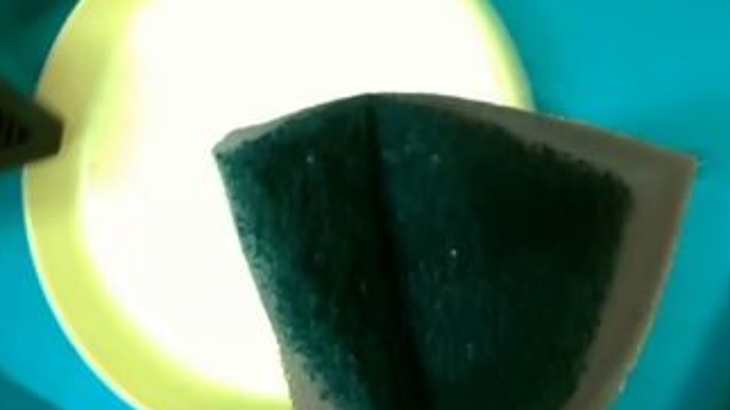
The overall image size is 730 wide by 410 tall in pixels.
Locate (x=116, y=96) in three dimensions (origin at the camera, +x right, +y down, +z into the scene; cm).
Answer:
(-9.1, -4.0, 28.2)

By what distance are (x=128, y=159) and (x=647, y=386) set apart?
20.0cm

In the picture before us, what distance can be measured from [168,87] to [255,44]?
3.7 cm

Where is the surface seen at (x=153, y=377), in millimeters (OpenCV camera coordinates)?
(-77, 63, 276)

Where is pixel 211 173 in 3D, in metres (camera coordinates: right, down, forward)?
(-0.055, -0.011, 0.272)

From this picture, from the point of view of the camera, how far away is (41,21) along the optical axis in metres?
0.30

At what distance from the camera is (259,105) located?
10.48 inches

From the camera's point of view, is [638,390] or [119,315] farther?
[119,315]

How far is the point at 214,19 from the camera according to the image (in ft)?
0.89

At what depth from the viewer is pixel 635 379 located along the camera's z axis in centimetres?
22.6

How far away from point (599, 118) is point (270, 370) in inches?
5.61

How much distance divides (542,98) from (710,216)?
0.06 m

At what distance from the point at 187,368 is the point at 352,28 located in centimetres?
13.6

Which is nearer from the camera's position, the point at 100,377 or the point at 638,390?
the point at 638,390

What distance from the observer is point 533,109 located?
236mm

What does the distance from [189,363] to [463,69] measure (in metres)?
0.14

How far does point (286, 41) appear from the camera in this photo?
262mm

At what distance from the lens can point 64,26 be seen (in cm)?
27.5

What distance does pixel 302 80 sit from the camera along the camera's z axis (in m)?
0.26

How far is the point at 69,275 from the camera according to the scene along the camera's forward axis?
0.931 ft
